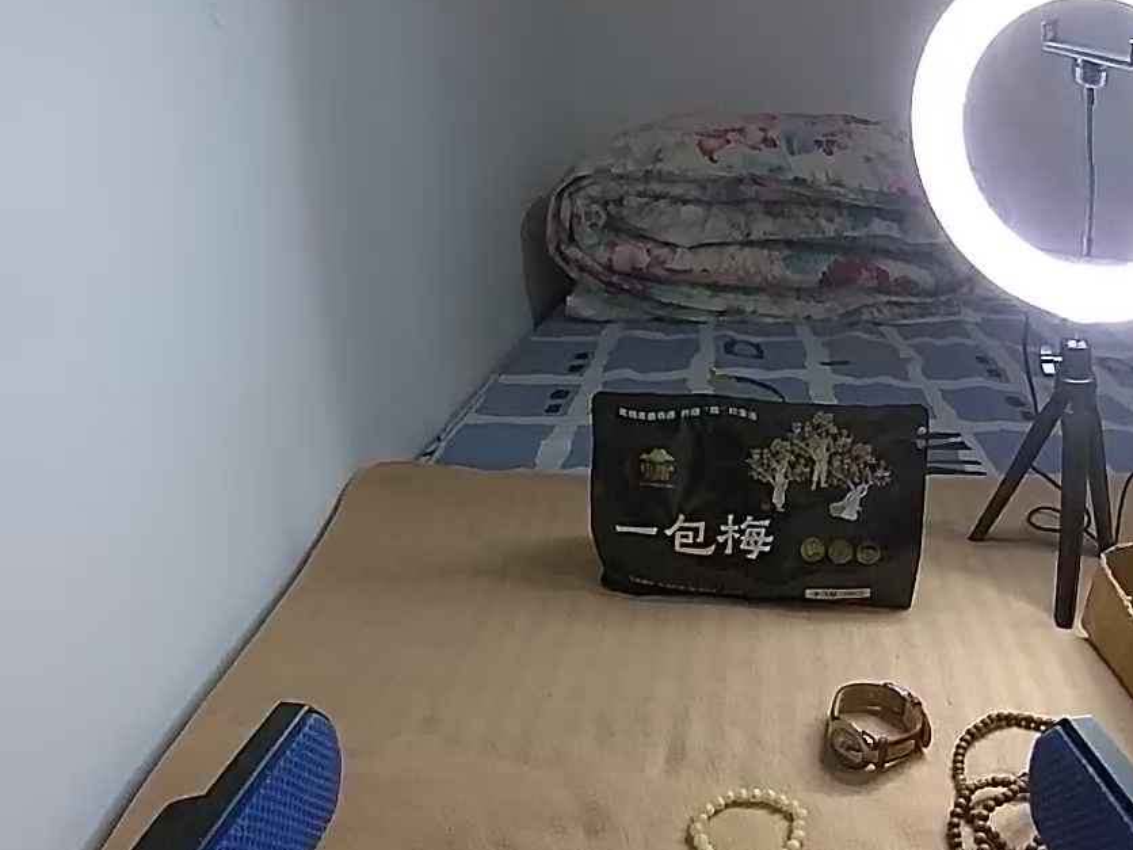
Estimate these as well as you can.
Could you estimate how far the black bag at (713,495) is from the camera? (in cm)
~59.1 centimeters.
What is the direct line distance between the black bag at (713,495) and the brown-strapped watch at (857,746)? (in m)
~0.213 meters.
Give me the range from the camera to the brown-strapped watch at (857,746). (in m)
~0.447 meters.
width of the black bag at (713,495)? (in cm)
~14.2 centimeters.
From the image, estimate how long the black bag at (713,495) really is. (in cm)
~23.6 centimeters.
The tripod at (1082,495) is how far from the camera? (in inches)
~22.3 inches.
